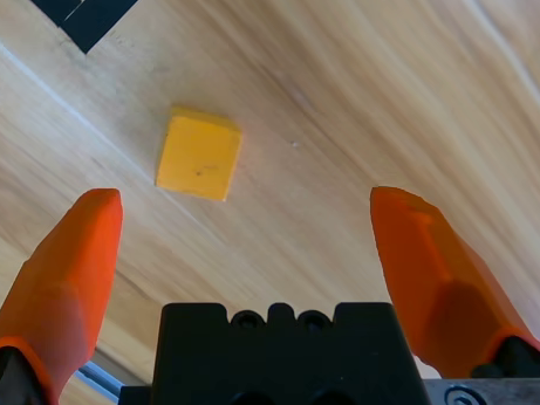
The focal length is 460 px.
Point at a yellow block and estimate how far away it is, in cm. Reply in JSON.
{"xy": [200, 148], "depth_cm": 24.3}
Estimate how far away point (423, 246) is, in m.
0.119
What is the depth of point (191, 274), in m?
0.307
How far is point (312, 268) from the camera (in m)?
0.318
